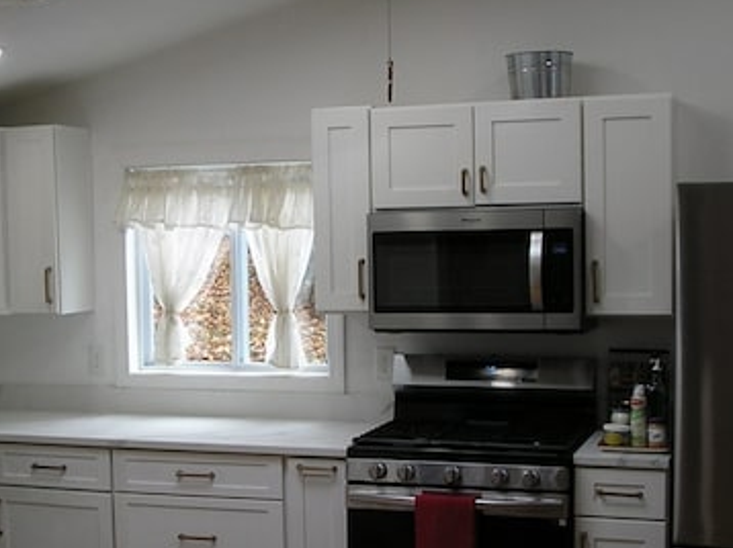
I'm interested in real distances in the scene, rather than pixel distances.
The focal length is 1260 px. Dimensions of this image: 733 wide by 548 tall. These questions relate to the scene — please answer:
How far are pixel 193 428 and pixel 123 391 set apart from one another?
570 mm

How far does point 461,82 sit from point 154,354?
5.49ft

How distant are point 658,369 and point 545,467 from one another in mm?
608

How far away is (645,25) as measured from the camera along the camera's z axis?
4499 millimetres

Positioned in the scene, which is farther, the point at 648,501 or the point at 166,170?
the point at 166,170

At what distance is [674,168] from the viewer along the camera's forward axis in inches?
167

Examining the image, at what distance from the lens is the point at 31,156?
4.90 m

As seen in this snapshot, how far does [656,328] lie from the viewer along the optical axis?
4507mm

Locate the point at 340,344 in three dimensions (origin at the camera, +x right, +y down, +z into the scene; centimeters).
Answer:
(-10, 27, 483)

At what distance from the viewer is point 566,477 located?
3.99 metres

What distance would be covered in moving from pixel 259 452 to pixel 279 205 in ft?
3.48

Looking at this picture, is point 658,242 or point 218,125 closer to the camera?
point 658,242

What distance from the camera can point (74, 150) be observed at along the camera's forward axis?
5023 millimetres

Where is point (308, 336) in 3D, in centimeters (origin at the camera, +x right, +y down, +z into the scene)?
(-23, 25, 499)

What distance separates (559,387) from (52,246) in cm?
202

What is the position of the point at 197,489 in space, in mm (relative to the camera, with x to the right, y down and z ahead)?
(-603, 772, 4456)

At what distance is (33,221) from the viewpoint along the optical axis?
4890 millimetres

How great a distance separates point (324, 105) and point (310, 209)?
40 centimetres

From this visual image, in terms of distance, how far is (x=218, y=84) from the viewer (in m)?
4.97

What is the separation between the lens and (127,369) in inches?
203
